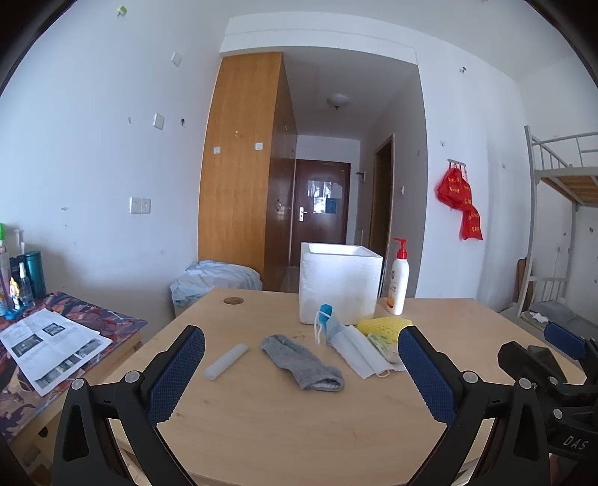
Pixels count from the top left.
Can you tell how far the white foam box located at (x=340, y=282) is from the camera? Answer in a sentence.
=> It's roughly 474 mm from the lens.
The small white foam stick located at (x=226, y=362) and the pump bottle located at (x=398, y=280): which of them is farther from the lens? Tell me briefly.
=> The pump bottle.
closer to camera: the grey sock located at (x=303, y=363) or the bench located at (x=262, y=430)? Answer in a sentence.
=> That's the bench.
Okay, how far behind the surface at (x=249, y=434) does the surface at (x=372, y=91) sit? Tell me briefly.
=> Roughly 1838 mm farther from the camera.
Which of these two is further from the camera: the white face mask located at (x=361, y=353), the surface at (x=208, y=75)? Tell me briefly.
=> the surface at (x=208, y=75)
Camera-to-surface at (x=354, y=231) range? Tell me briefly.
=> Estimated at 4136 mm.
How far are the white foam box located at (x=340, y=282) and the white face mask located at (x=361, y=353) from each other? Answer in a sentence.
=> I'd say 162 mm.
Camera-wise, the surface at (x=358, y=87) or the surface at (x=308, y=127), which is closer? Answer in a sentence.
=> It looks like the surface at (x=358, y=87) is nearer.
